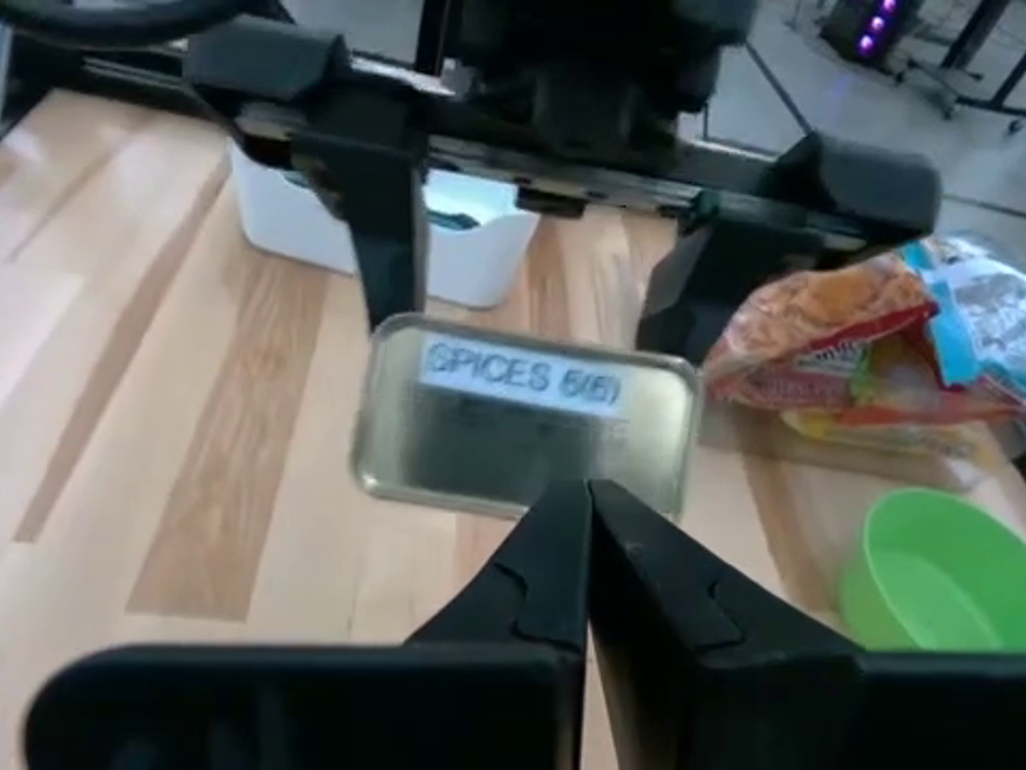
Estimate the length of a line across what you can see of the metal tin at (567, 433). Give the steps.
Actual size ≈ 5.8 cm
Opposite edges: (363, 400), (690, 454)
Size in pixels = √((690 - 363)² + (454 - 400)²) = 331 px
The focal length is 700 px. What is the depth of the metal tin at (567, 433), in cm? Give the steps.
Distance from the camera = focal length · actual size / size in pixels = 700 · 5.8 / 331 = 12.3 cm
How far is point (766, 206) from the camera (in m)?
0.17
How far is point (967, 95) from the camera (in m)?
4.23
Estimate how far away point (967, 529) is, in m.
0.38
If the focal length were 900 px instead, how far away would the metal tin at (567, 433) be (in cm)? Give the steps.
Distance from the camera = focal length · actual size / size in pixels = 900 · 5.8 / 331 = 15.8 cm
